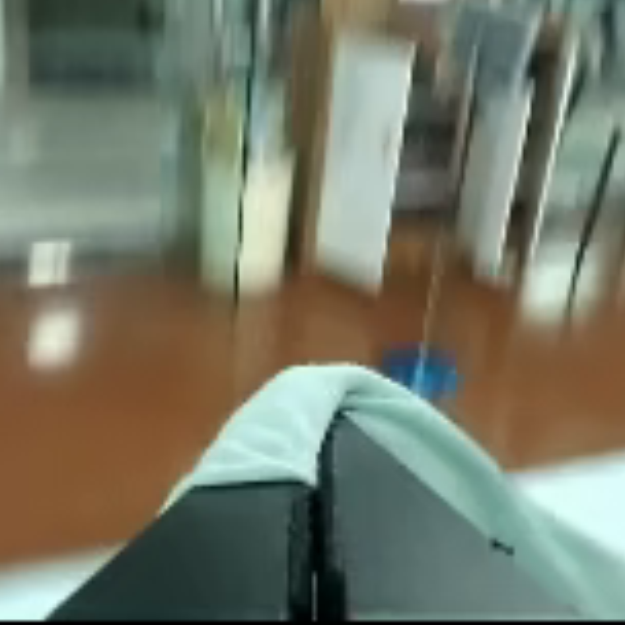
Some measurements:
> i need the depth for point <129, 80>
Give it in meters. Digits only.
2.22
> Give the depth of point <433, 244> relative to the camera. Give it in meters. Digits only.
2.30
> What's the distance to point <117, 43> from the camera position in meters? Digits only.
2.18
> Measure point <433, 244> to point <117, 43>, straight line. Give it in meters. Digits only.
0.85
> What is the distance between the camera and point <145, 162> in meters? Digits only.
2.27
